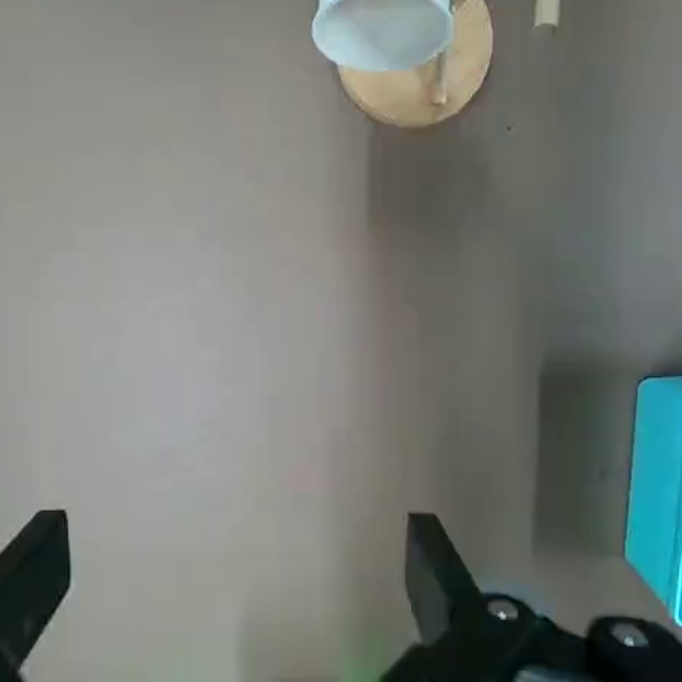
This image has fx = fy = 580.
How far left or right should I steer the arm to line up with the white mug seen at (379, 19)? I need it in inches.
right 2.9 in
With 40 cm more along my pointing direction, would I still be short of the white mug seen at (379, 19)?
no
